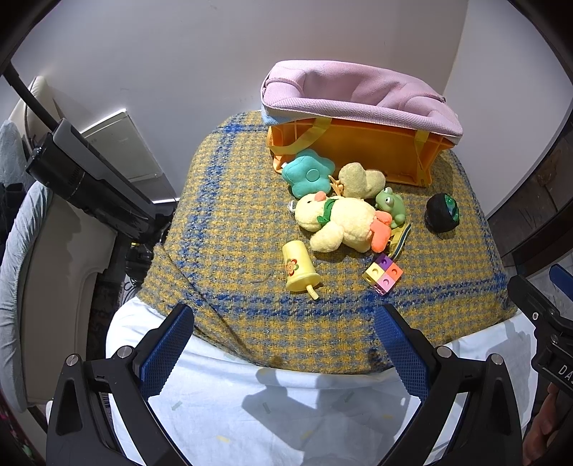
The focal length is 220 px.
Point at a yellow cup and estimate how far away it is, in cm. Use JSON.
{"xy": [297, 265], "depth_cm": 26.5}
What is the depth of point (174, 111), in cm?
58.5
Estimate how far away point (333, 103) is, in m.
0.234
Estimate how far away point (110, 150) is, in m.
0.712
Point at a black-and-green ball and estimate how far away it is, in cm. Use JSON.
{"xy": [442, 213], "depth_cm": 26.3}
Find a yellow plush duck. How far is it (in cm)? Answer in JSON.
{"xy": [340, 222], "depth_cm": 26.0}
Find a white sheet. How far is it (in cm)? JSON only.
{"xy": [287, 405], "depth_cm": 19.4}
